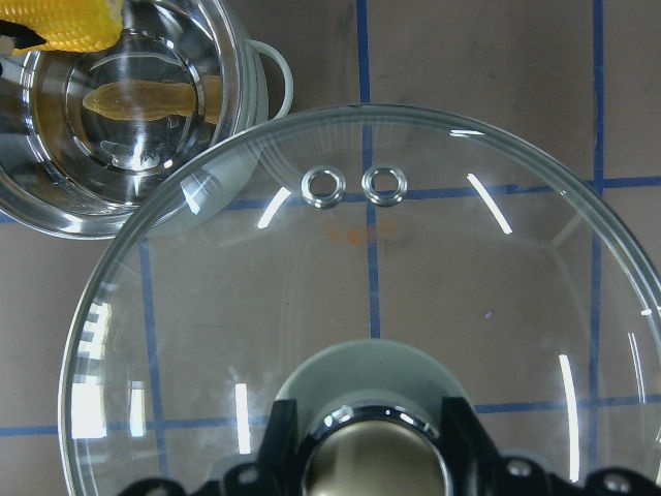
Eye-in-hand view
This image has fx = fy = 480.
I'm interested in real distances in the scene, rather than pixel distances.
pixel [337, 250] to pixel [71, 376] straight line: 11.8 inches
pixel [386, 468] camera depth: 5.1 inches
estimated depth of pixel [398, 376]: 6.0 inches
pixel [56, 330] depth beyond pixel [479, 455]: 15.5 inches
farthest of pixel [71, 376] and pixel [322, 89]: pixel [322, 89]
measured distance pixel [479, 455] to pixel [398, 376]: 1.6 inches
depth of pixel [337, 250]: 19.0 inches
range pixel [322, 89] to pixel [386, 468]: 16.3 inches
